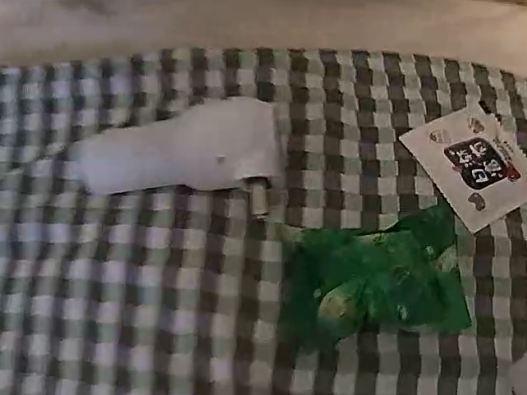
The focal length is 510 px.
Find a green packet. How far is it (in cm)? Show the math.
Position in the image: (396, 277)
Edges: (283, 293), (457, 266)
Size in pixels = sqrt((457 - 283)**2 + (293 - 266)**2) = 176 px
Actual size ~ 8.1 cm
Depth = focal length * actual size / size in pixels = 510 * 8.1 / 176 = 23.5 cm
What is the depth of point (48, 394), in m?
0.209
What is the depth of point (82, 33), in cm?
28.2
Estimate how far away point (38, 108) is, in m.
0.260
